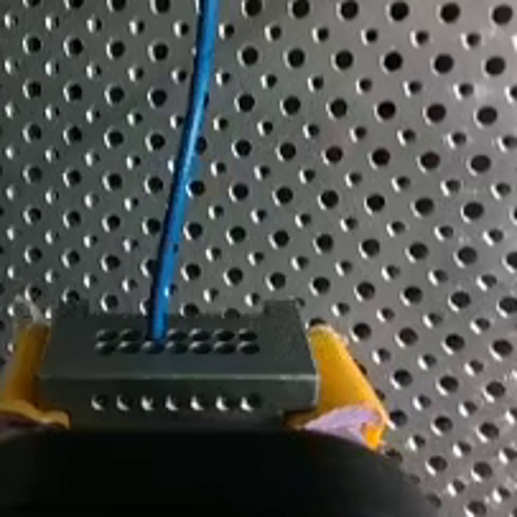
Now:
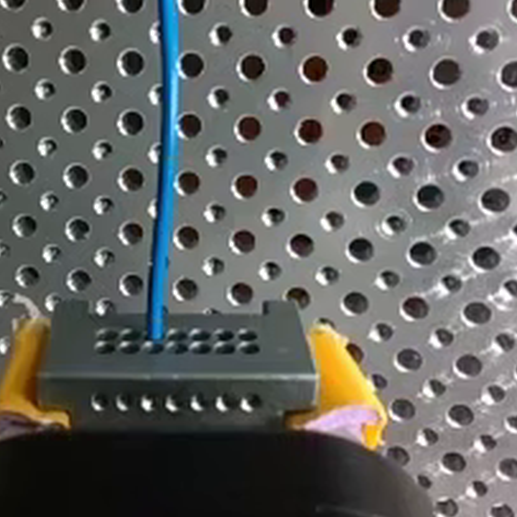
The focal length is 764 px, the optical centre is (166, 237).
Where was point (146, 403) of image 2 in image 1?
moved
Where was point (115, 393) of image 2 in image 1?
on the gripper
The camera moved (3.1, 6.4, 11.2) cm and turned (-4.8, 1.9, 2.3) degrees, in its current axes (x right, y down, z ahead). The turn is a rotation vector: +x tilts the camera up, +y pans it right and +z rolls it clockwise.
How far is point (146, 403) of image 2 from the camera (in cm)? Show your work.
In image 1: it moved, so can't triangulate
Depth by eye ≈ 10.3 cm
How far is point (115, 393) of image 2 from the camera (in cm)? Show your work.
In image 1: it moves with the camera, so can't triangulate
Depth by eye ≈ 10.3 cm
